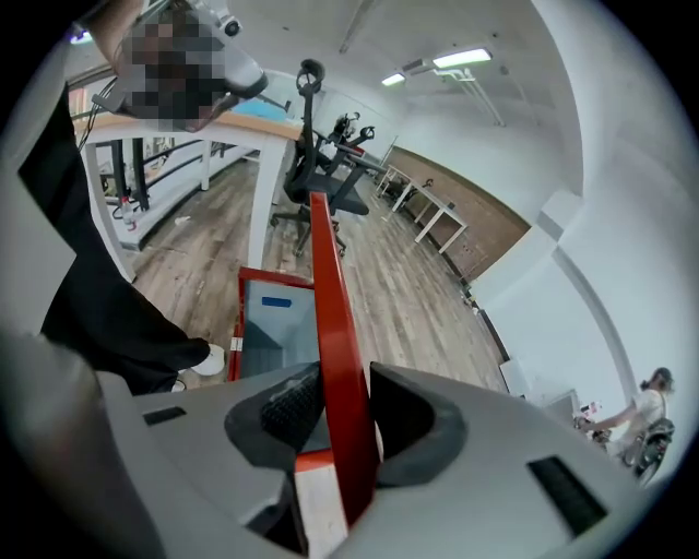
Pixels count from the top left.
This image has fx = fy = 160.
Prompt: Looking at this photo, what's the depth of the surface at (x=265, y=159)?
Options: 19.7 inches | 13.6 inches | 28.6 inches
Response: 13.6 inches

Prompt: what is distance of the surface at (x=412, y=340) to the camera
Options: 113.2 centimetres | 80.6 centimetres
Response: 113.2 centimetres

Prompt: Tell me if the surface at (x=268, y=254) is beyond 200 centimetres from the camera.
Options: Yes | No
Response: No

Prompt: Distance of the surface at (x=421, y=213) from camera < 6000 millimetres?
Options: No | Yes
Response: Yes

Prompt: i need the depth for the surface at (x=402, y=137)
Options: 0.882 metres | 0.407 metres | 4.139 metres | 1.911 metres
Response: 4.139 metres

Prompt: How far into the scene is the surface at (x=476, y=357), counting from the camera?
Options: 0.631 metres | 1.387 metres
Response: 1.387 metres

